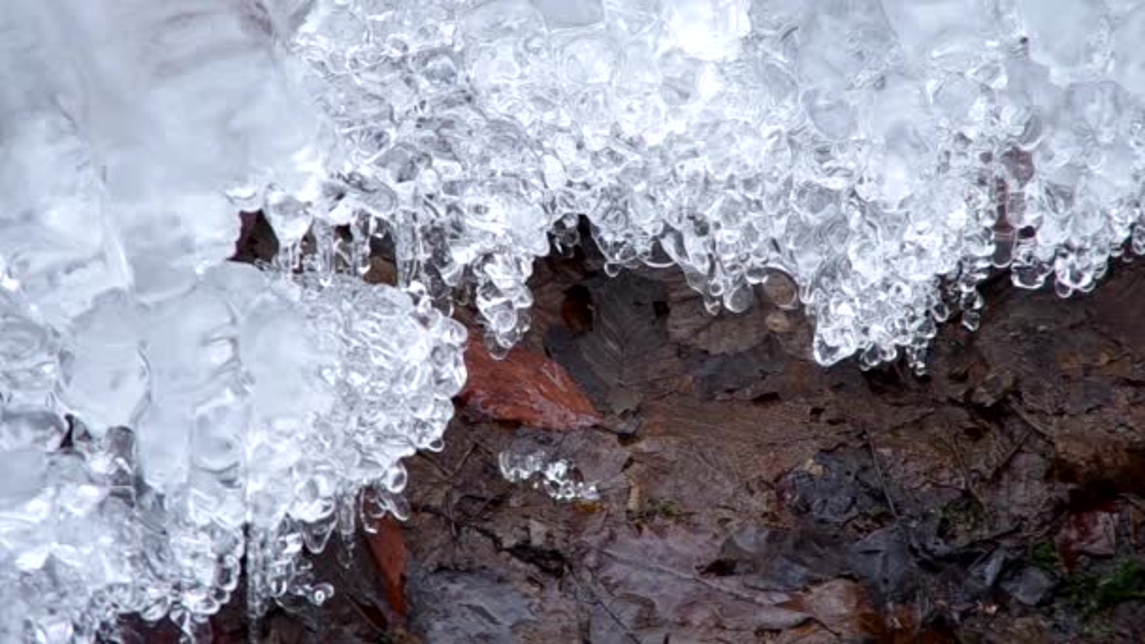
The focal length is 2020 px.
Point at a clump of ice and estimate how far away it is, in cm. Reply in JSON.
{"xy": [547, 475], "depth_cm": 77.6}
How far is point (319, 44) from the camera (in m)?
0.713
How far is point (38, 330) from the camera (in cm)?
71.1
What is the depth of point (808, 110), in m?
0.726
